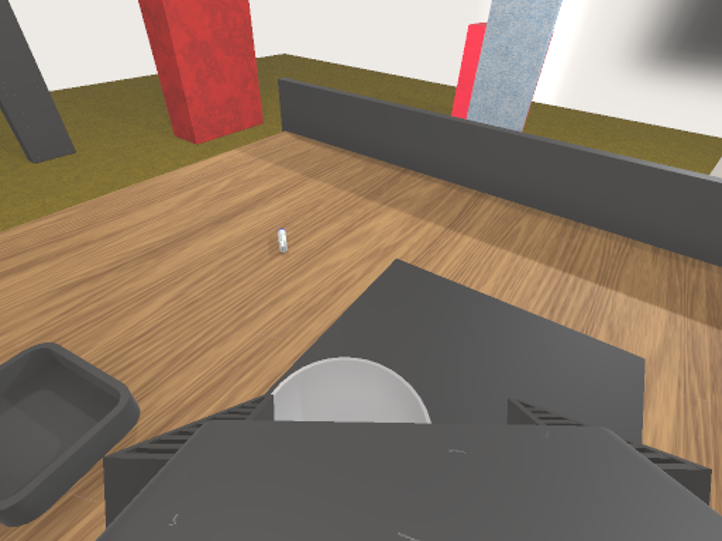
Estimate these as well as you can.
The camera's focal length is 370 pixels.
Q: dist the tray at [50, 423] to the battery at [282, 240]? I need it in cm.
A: 29.6 cm.
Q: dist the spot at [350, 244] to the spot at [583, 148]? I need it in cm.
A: 37.1 cm.
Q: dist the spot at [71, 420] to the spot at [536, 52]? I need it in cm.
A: 196.8 cm.
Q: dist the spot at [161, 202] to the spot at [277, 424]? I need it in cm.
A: 58.5 cm.
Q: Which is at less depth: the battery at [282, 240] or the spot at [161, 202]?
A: The battery at [282, 240].
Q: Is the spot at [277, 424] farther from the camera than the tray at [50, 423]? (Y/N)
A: N.
